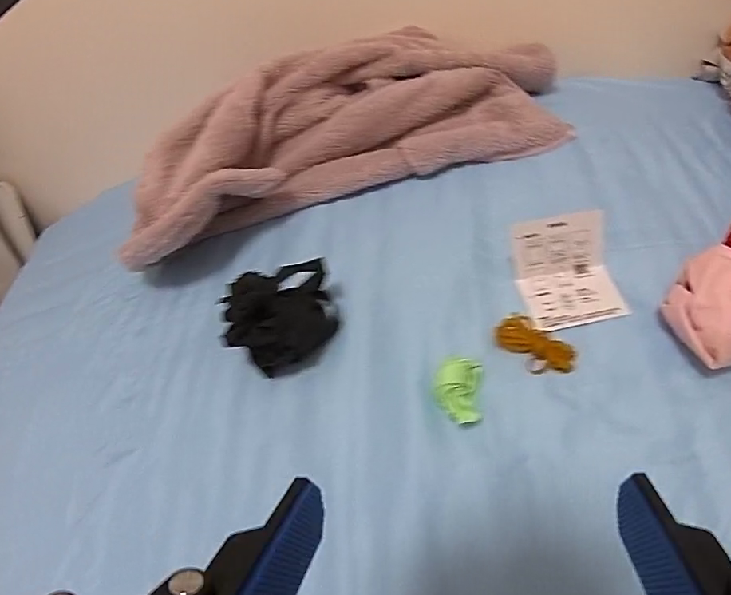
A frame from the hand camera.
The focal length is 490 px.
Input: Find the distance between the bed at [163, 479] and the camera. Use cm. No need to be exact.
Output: Approximately 41 cm.
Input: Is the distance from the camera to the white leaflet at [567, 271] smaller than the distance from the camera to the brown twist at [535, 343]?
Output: No.
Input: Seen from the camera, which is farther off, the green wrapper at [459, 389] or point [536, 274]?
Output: I'd go with point [536, 274].
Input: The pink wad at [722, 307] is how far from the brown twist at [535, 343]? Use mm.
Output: Best guess: 155 mm.
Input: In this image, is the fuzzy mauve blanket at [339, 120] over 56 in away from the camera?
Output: No.
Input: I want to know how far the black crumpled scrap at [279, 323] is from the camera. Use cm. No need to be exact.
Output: 40 cm, roughly.
